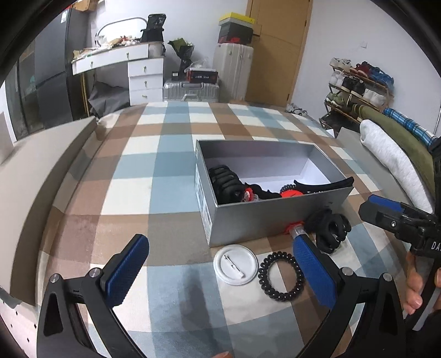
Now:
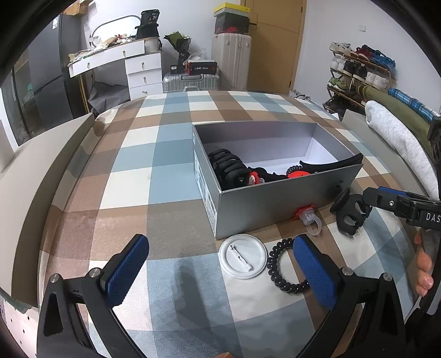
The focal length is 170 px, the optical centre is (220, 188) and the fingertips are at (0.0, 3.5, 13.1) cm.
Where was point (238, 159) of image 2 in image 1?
[235, 175]
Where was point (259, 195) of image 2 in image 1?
[253, 211]
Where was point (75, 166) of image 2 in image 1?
[76, 169]
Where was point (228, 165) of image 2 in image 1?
[226, 181]
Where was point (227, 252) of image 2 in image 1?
[221, 261]
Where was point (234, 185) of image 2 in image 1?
[230, 199]
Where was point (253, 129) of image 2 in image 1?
[252, 147]
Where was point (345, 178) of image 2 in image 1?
[336, 199]
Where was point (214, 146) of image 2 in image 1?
[214, 161]
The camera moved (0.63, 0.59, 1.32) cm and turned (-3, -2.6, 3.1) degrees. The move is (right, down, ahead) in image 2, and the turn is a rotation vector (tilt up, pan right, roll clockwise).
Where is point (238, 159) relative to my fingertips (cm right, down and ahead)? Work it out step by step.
In image 1: (235, 175)
Lens distortion: small
With the camera's turn undone = (235, 175) rotated by (3, 2.6, -3.1) degrees = (242, 165)
Shift in y = 165 - 159 = 6 px, too small to triangulate
Estimated depth ≈ 16.1 cm
Right of the camera = (x - centre x) × depth / focal length = (238 - 220) × 16.1 / 170 = 1.7 cm
Down from the camera = (y - centre y) × depth / focal length = (159 - 188) × 16.1 / 170 = -2.7 cm
From the fingertips = (right, down, depth) - fingertips = (1.7, -2.7, 16.1) - (0.0, 3.5, 13.1) = (1.7, -6.2, 3.0) cm
Between the fingers? no
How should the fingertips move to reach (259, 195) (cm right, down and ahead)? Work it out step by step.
In image 1: (253, 211)
Lens distortion: small
With the camera's turn undone = (253, 211) rotated by (3, 2.6, -3.1) degrees = (262, 200)
Shift in y = 200 - 195 = 5 px, too small to triangulate
Estimated depth ≈ 11.9 cm
Right of the camera = (x - centre x) × depth / focal length = (259 - 220) × 11.9 / 170 = 2.7 cm
Down from the camera = (y - centre y) × depth / focal length = (195 - 188) × 11.9 / 170 = 0.5 cm
From the fingertips = (right, down, depth) - fingertips = (2.7, 0.5, 11.9) - (0.0, 3.5, 13.1) = (2.7, -3.0, -1.2) cm
Between the fingers? no
